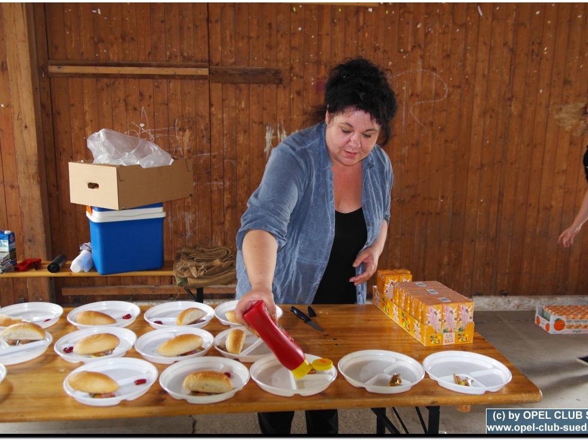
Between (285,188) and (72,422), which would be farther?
(72,422)

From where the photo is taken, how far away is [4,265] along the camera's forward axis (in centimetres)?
317

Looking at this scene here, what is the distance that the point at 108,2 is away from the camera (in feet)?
12.2

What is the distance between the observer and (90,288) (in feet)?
13.4

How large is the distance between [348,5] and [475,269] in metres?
2.80

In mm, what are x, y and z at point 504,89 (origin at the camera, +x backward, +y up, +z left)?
(-4189, 1226, -1976)

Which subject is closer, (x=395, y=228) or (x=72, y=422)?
(x=72, y=422)

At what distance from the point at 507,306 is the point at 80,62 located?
4.61 meters

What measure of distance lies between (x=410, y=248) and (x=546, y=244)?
1399 mm

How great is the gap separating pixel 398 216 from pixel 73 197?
2820 mm

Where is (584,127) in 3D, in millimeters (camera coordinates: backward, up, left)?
(-3823, 794, -2476)

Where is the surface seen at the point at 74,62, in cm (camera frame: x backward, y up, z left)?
(-374, 134, 185)

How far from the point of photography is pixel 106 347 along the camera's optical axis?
150 cm

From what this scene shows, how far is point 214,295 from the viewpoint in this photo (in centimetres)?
429

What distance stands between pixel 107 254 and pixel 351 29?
2.77 metres

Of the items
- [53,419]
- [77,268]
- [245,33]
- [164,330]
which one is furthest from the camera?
[245,33]

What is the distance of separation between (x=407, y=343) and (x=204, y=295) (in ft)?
9.51

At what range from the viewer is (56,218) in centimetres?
400

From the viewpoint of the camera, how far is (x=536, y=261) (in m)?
4.52

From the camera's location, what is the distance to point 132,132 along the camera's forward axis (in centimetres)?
391

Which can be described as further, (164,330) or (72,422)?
(72,422)

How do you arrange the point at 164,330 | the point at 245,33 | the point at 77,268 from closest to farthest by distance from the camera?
the point at 164,330, the point at 77,268, the point at 245,33

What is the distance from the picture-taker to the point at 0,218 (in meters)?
3.90
